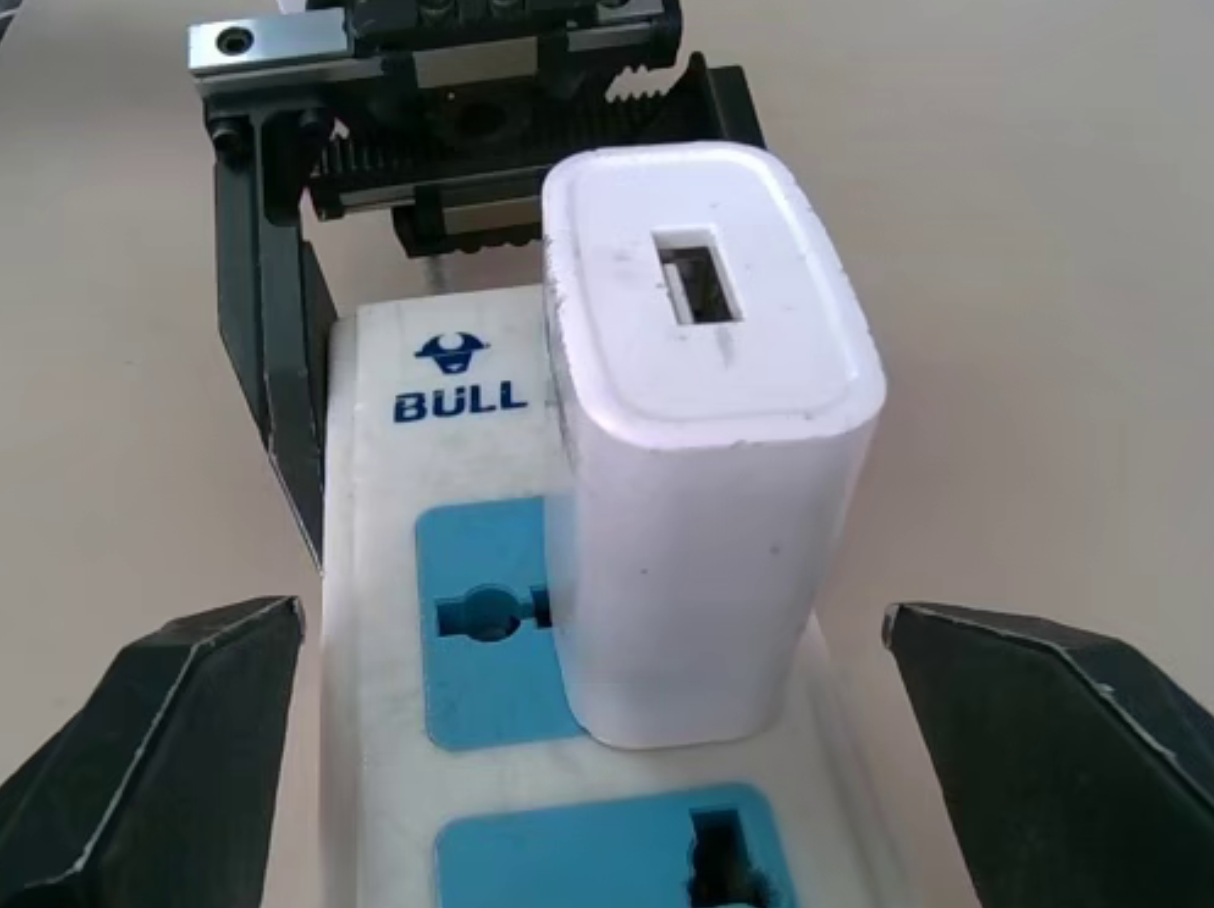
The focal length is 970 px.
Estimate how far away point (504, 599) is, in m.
0.108
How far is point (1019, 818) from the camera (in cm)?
8.0
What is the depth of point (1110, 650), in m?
0.074
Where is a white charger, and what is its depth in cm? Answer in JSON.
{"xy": [719, 379], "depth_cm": 7.9}
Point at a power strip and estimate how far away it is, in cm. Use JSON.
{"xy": [443, 421], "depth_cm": 12.7}
